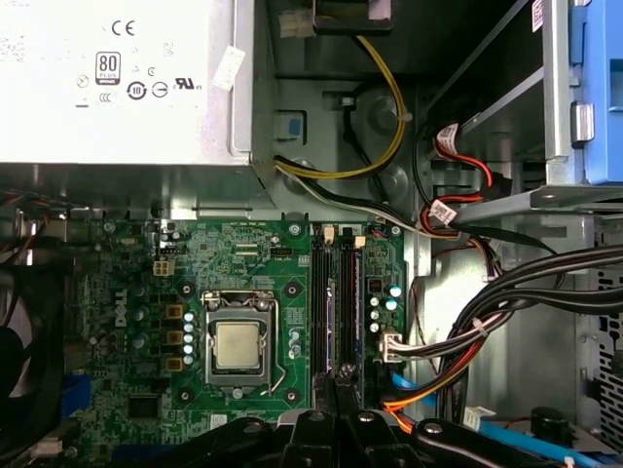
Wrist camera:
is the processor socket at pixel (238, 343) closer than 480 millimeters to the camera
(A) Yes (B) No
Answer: A
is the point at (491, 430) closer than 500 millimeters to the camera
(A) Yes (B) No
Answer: A
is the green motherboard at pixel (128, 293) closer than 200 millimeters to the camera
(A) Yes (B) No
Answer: B
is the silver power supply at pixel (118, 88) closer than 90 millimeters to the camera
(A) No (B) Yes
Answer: A
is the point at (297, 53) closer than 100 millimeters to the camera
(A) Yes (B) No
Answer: B
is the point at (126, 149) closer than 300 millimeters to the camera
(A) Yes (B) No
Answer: A
